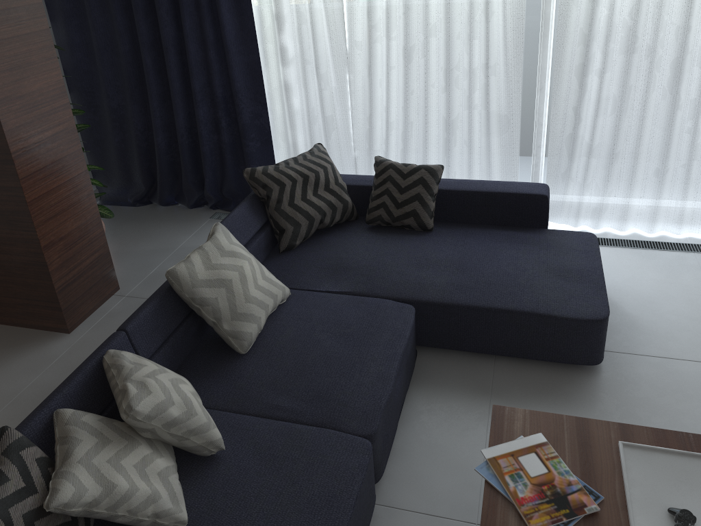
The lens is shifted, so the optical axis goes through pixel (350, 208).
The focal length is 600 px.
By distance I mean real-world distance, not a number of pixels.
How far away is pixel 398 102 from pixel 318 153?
0.82 meters

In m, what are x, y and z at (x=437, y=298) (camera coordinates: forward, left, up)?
(2.82, -0.40, -0.42)

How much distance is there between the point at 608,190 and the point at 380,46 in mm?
1704

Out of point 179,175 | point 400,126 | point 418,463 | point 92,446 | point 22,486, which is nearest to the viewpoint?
point 22,486

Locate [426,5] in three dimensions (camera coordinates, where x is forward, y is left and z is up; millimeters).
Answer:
(3673, -464, 1234)

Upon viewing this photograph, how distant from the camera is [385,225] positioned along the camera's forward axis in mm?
3454

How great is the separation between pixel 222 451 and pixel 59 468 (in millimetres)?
539

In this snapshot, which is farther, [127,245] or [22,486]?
[127,245]

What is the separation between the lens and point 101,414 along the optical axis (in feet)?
6.82

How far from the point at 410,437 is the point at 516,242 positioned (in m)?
1.24

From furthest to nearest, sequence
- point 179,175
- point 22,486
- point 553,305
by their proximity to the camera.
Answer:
point 179,175 → point 553,305 → point 22,486

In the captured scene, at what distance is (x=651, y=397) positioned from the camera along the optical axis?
101 inches

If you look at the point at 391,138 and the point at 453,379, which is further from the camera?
the point at 391,138

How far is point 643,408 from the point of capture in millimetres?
2520

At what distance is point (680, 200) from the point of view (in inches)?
146

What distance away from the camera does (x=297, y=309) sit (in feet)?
9.11

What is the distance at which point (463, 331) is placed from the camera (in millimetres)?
2823

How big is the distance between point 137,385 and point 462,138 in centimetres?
273

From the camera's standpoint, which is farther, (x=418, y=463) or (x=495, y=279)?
(x=495, y=279)

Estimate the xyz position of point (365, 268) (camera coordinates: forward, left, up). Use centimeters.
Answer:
(305, -8, -30)

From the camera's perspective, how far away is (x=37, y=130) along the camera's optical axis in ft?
9.83

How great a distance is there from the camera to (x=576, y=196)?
3.89 m

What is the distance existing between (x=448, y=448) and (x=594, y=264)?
1.22m
